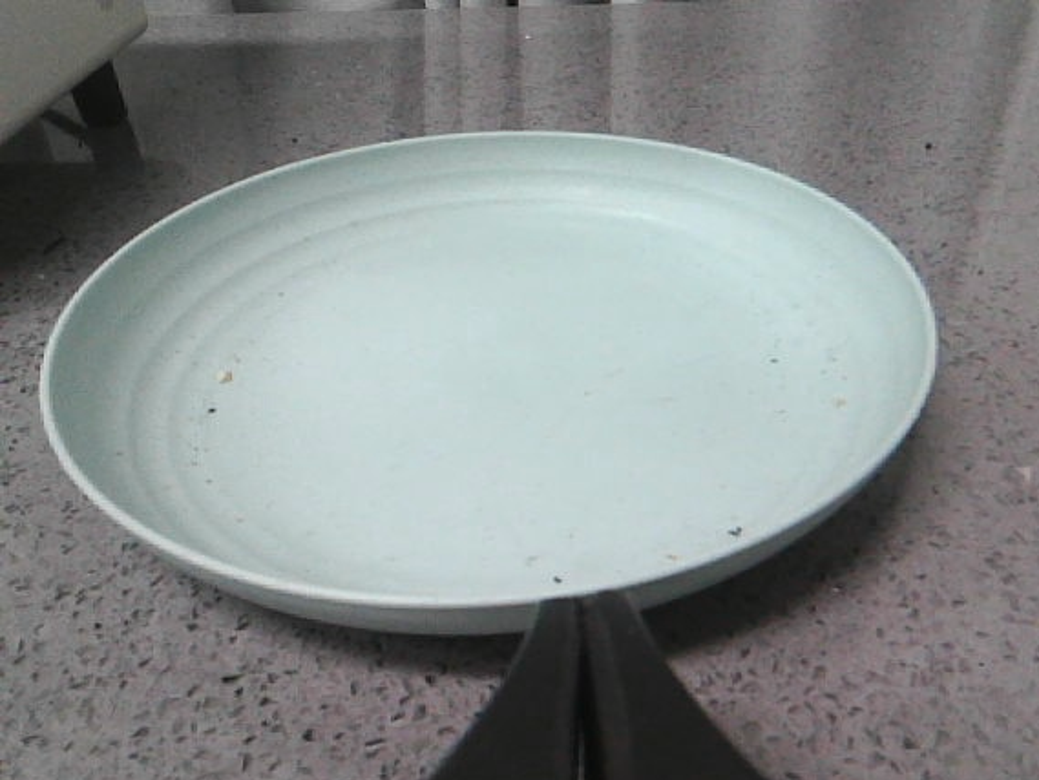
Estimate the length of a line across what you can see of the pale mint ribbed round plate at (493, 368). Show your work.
Actual span ≈ 18.3 cm
Edge pixels: (40, 405), (938, 361)
Apparent span = sqrt((938 - 40)^2 + (405 - 361)^2) = 899 px
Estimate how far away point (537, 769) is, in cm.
7.5
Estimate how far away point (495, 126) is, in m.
0.38
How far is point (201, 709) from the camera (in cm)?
15.7
